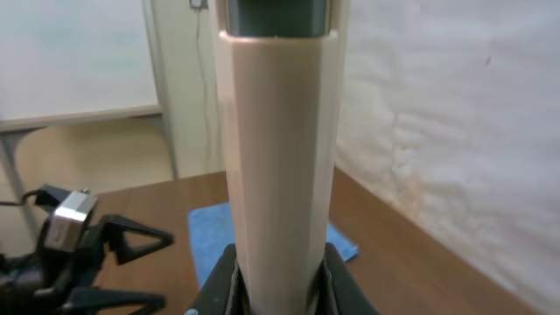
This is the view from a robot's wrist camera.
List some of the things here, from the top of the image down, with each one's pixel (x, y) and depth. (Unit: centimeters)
1. whiteboard: [58, 57], 115.0 cm
2. blue cloth: [211, 228], 66.1 cm

